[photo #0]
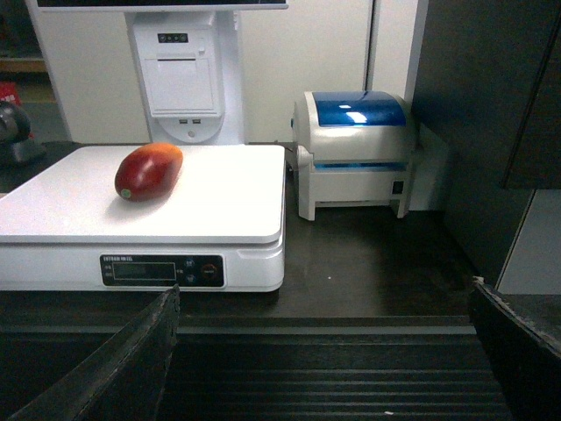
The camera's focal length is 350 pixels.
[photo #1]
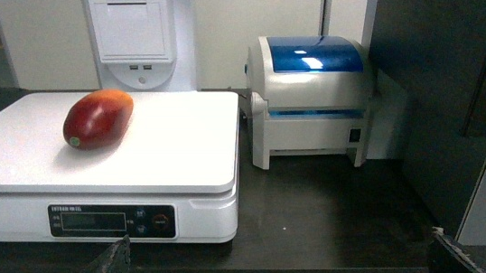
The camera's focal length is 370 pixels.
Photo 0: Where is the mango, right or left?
Left.
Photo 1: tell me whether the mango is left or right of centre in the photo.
Left.
